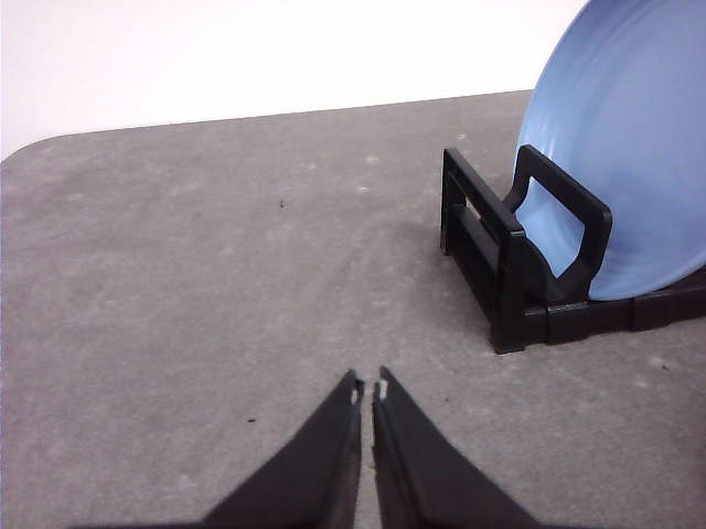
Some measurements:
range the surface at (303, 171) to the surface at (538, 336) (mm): 319
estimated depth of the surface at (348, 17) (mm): 639
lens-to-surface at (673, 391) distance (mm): 256
